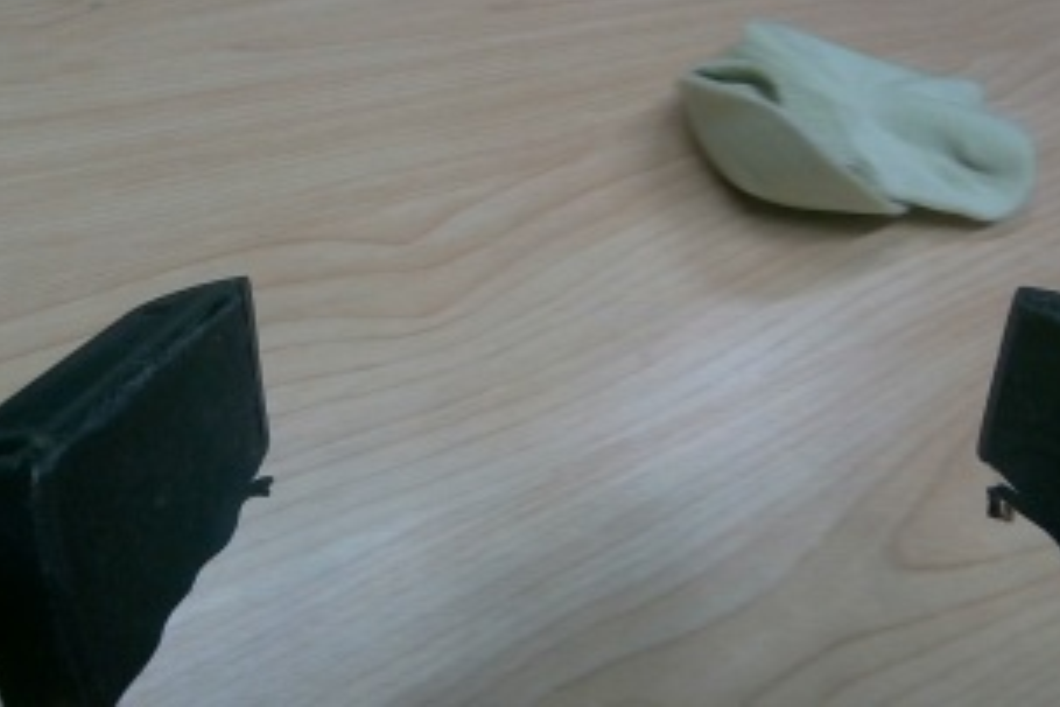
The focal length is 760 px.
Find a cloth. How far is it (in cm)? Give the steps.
Location: (904, 152)
Edges: (679, 83), (1031, 190)
Size in the image = √((1031 - 679)² + (190 - 83)²) = 368 px
Real size ≈ 10.2 cm
Distance from the camera = focal length × real size / size in the image = 760 × 10.2 / 368 = 21.1 cm
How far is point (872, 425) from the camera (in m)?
0.16
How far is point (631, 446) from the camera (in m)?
0.15
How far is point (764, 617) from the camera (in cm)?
13.2
